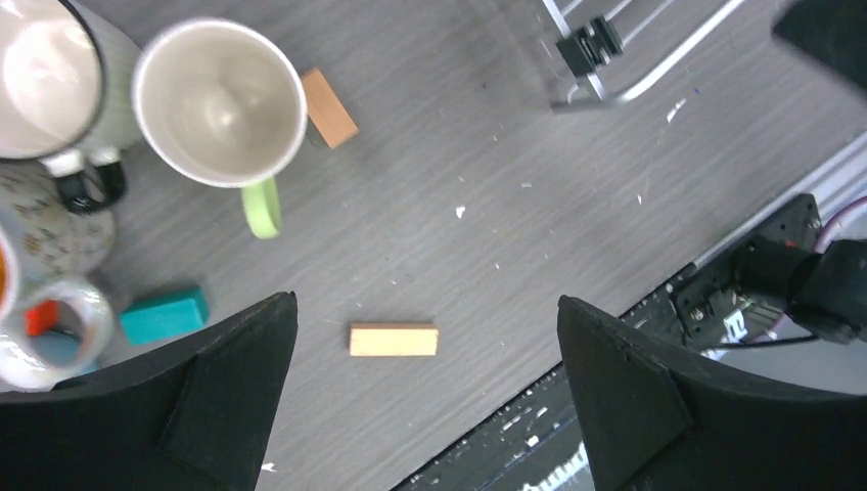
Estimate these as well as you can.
Tearing strips off a print of this image starting at its bottom, which of the glossy lime green mug or the teal block at <161, 317> is torn away first?
the teal block
Which way, right or left, would I slide the gripper in a photo edit to move it toward the glossy lime green mug?
left
If a bug swapped left and right in a detector, which object would it wrongly call the left one, the rectangular wooden block at <329, 117> or the teal block at <161, 317>?
the rectangular wooden block
If a cursor that belongs on the teal block at <161, 317> sat on the rectangular wooden block at <329, 117> instead, which way would it be off, right or left?
right
